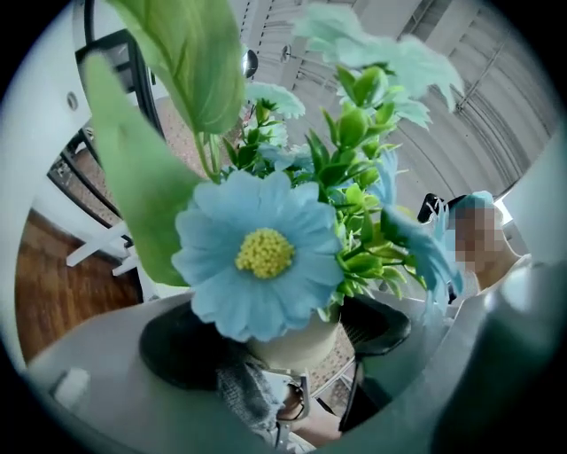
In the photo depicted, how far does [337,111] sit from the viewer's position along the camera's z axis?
1.449 m
